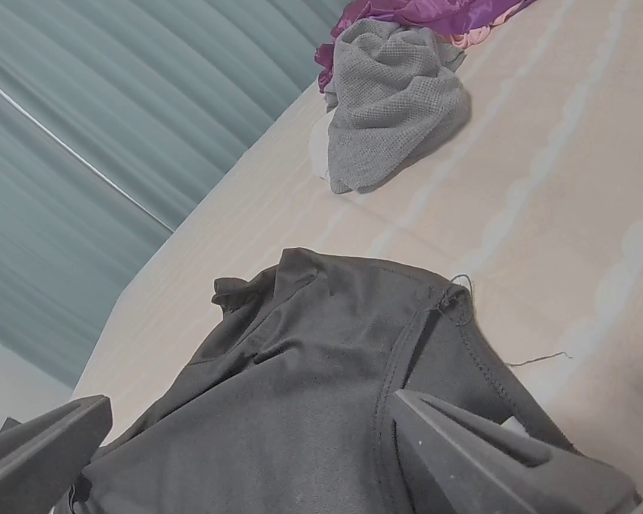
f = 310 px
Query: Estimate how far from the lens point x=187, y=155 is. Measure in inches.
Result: approximately 53.4 in
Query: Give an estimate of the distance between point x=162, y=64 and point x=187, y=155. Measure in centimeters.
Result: approximately 46.1 cm
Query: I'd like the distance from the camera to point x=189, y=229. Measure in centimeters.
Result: approximately 92.9 cm
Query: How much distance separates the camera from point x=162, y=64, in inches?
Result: approximately 44.6 in
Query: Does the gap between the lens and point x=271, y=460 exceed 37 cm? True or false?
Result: false
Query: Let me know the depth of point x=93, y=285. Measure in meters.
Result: approximately 1.479 m
